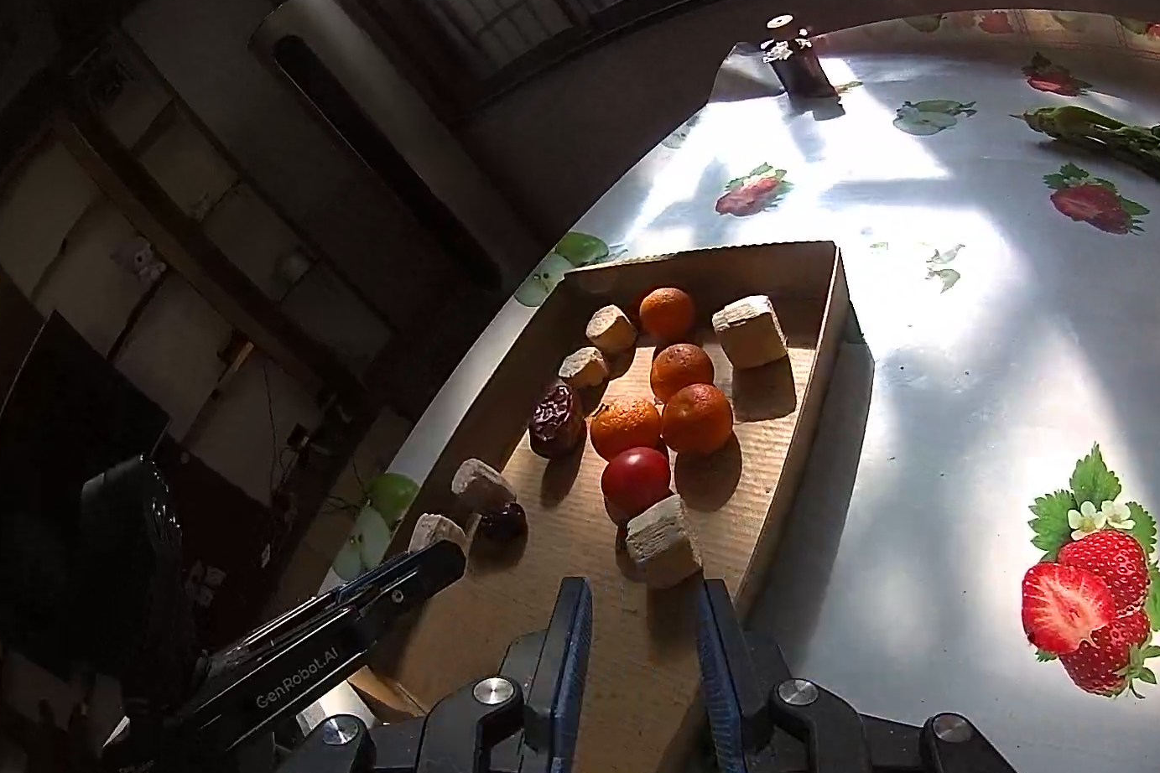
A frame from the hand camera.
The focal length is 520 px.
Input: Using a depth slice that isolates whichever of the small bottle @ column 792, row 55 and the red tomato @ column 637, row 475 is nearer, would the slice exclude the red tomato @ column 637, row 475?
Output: no
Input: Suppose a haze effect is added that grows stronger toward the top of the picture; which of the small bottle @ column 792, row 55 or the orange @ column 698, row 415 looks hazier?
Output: the small bottle
